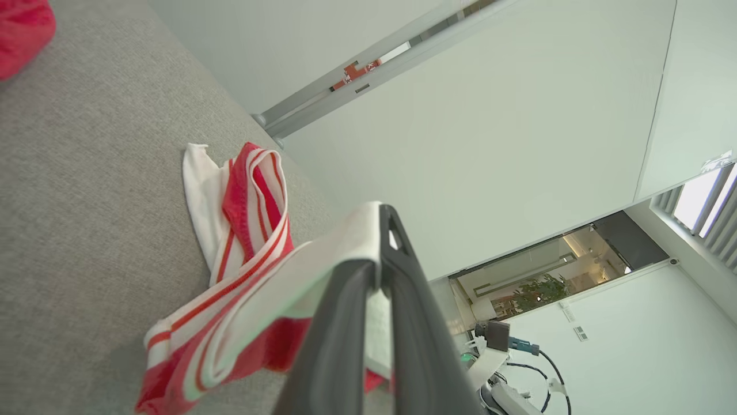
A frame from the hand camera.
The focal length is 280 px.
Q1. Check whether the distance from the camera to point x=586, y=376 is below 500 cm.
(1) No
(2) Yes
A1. (2) Yes

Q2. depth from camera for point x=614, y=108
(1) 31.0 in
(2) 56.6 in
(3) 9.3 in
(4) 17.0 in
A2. (1) 31.0 in

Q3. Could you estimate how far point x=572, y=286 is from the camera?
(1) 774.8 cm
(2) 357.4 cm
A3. (2) 357.4 cm

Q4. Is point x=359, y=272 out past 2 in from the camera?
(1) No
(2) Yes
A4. (2) Yes

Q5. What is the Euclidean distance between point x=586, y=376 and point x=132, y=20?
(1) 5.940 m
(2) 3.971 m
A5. (2) 3.971 m

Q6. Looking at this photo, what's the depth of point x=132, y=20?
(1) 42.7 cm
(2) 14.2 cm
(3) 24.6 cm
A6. (3) 24.6 cm

